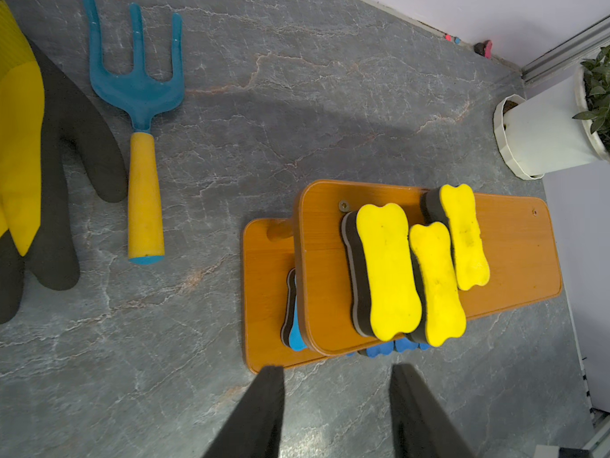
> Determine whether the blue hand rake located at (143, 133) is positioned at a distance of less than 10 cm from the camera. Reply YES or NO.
NO.
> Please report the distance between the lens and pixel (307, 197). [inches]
About 6.9 in.
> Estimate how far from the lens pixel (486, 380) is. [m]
I'd say 0.423 m.
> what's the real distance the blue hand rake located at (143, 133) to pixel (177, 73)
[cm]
Approximately 6.9 cm.
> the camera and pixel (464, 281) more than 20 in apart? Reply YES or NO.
NO.
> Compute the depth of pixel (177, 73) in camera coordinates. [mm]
About 287 mm.
